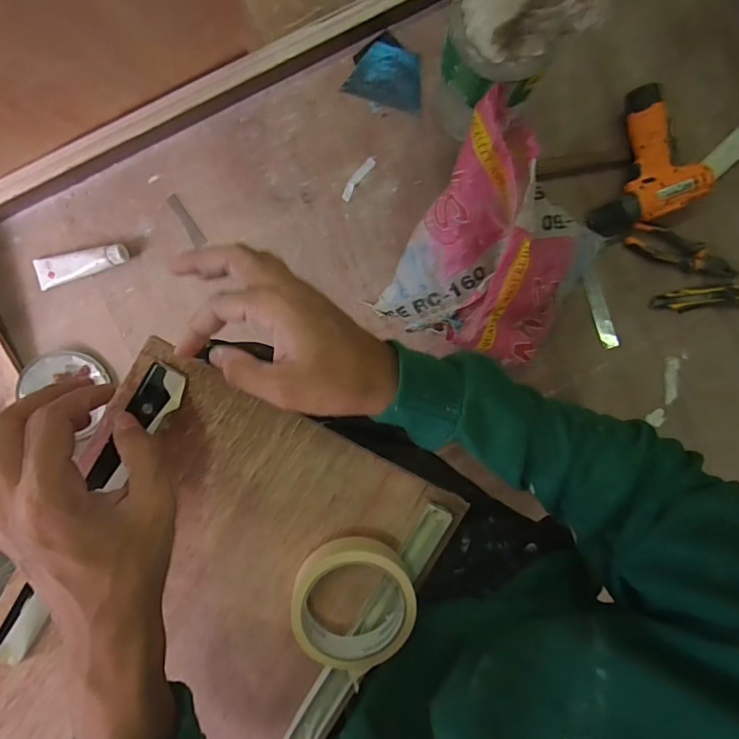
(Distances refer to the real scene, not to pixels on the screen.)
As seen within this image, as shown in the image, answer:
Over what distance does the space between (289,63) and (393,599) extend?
77.3 centimetres

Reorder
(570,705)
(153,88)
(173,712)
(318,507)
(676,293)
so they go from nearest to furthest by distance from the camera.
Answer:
1. (570,705)
2. (173,712)
3. (318,507)
4. (153,88)
5. (676,293)

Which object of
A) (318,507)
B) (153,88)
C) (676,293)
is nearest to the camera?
(318,507)

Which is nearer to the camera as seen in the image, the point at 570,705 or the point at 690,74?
the point at 570,705

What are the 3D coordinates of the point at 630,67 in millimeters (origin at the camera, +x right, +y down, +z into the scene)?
(399, -462, 691)

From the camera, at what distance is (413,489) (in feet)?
1.22

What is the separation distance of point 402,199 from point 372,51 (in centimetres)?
22.9

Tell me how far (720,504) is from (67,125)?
926 millimetres

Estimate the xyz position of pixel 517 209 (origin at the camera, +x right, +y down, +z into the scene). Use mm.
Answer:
(198, -214, 603)

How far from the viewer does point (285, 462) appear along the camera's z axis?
353 millimetres

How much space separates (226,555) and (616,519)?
288 millimetres

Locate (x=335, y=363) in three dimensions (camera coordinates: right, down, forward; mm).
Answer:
(-21, -3, 272)

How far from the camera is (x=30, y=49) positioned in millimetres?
537

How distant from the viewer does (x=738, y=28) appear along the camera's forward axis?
0.70 m

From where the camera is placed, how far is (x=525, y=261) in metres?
0.61

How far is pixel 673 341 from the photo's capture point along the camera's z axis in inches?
30.68

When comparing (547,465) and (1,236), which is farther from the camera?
(1,236)

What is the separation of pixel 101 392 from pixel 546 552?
0.38 m

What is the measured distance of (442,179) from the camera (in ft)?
2.48

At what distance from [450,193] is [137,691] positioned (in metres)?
0.64

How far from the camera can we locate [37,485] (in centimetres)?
22.8

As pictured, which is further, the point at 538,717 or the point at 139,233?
the point at 139,233

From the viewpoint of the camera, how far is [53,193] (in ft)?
2.53
